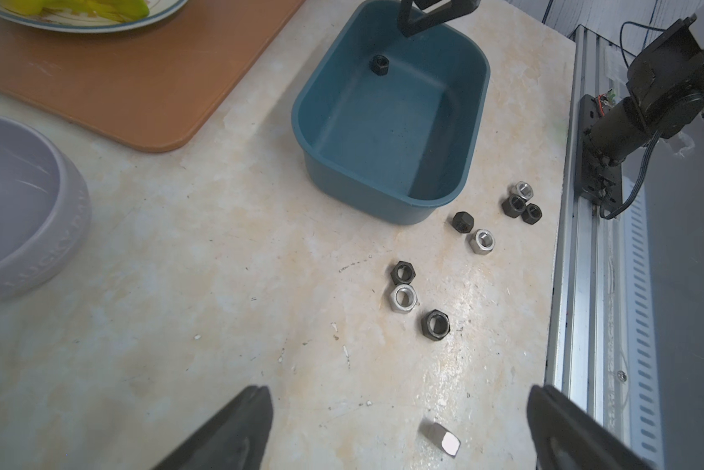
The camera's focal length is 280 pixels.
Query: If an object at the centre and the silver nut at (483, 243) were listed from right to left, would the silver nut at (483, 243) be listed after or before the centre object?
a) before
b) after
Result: a
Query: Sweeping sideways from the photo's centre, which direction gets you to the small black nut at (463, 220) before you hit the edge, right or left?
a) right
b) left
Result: a
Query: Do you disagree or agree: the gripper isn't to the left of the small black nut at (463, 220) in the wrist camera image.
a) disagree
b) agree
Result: a
